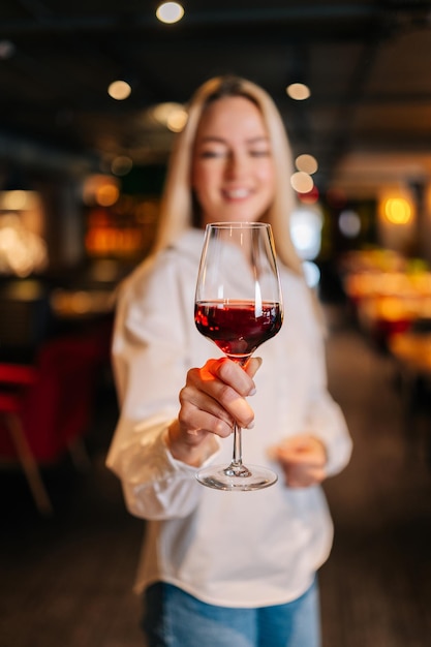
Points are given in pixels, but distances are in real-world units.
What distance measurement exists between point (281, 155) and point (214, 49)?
17.1 feet

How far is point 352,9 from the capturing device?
4.89 metres

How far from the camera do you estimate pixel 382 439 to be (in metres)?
6.06

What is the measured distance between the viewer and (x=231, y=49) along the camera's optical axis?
20.4 feet

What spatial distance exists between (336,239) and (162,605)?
87.3 ft

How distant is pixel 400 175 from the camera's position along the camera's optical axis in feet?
56.4

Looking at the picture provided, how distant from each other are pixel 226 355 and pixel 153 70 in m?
6.86

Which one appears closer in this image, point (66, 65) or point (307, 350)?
point (307, 350)

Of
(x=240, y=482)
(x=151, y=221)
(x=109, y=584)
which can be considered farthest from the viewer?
(x=151, y=221)

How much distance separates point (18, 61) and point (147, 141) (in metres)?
5.53

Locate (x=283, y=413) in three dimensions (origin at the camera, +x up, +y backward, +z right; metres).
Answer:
(-0.17, -1.39, 0.13)

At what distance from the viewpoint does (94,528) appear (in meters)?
4.22

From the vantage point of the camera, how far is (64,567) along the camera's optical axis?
3760 mm

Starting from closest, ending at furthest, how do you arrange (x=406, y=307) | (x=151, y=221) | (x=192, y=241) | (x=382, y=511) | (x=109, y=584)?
(x=192, y=241), (x=109, y=584), (x=382, y=511), (x=406, y=307), (x=151, y=221)

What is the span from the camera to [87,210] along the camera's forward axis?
17.4 metres

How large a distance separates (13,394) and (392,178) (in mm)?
14724

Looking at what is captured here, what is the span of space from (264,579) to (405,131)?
423 inches

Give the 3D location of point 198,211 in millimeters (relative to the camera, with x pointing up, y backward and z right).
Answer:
(212, -1391, -31)

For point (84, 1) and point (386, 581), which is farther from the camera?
point (84, 1)

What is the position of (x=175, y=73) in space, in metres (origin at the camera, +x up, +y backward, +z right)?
(2.46, -7.23, -0.40)

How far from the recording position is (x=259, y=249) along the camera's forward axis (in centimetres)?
77

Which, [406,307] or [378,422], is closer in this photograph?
[378,422]

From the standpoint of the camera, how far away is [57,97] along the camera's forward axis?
8766mm
